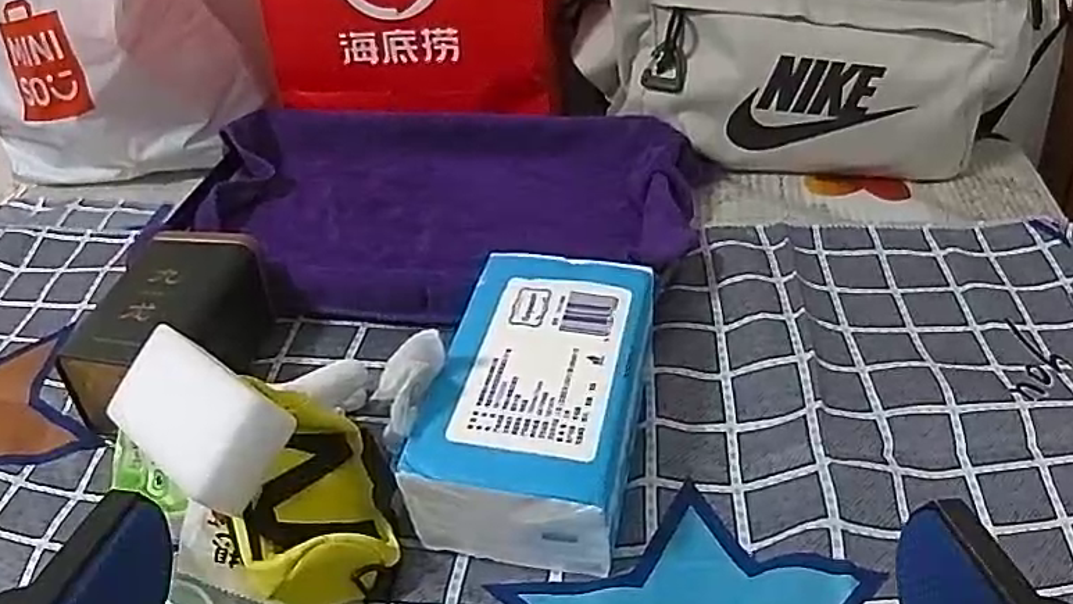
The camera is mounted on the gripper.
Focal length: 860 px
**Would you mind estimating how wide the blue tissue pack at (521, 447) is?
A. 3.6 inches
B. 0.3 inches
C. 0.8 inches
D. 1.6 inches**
A

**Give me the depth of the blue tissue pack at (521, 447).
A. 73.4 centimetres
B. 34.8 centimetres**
B

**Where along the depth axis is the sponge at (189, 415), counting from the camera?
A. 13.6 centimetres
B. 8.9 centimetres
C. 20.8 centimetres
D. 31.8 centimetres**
D

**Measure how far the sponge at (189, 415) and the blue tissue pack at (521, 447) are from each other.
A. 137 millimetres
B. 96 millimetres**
A

